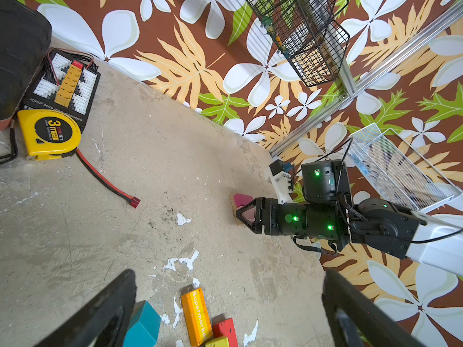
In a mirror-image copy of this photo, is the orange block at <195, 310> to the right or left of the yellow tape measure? Left
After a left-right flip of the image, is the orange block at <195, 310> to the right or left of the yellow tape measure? Left
